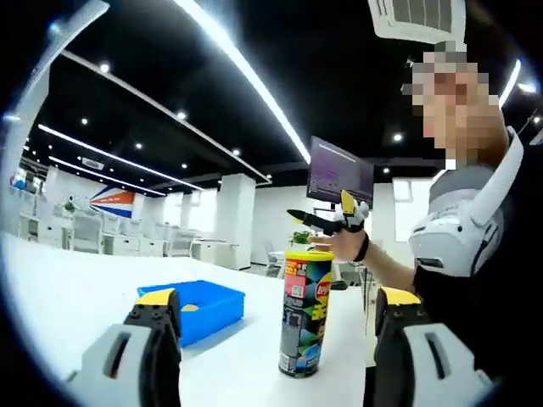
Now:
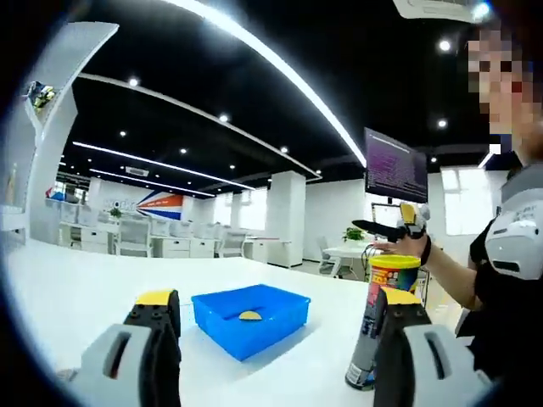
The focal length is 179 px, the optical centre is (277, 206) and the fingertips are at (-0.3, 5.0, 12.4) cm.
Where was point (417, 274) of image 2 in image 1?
[330, 267]
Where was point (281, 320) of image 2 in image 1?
[215, 310]
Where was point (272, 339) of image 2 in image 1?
[210, 328]
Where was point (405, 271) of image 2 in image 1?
[317, 264]
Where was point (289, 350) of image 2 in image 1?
[226, 339]
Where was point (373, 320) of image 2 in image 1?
[290, 308]
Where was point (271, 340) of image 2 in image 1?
[208, 329]
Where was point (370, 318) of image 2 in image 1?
[287, 306]
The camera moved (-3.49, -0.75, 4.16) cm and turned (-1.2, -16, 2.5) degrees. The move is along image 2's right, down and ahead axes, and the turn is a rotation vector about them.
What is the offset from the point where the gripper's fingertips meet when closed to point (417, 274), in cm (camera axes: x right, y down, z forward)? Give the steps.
In image 1: (330, 267)
Lens distortion: too large to triangulate
Estimated depth ≈ 15.2 cm
Right of the camera ≈ 16.4 cm
Down from the camera ≈ 8.0 cm
From the fingertips = (right, down, depth) − fingertips = (16.4, 8.0, 15.2) − (-0.3, 5.0, 12.4) = (16.7, 3.0, 2.8) cm
If I closed now, would that point be between the fingertips? no
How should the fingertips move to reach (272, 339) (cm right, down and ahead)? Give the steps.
In image 1: (210, 328)
Lens distortion: large, but it has little effect on this depth
Without the rotation = (210, 328) rotated by (1.2, 16, -2.5) degrees = (268, 317)
Shift in y = 317 − 339 = -22 px
Pixels from centre = 317 − 206 = 111 px
Depth = (focal length × move down − pixels from centre × move ahead) ÷ shift = (179 × (-0.75) − 111 × 4.16) ÷ (-22) = (-134.25 − 461.76) ÷ (-22) = -596.01 ÷ (-22) = 27.1 cm
Right of the camera ≈ -0.9 cm
Down from the camera ≈ 25.3 cm
From the fingertips = (right, down, depth) − fingertips = (-0.9, 25.3, 27.1) − (-0.3, 5.0, 12.4) = (-0.6, 20.3, 14.7) cm
If I closed now, would that point be between the fingertips? no
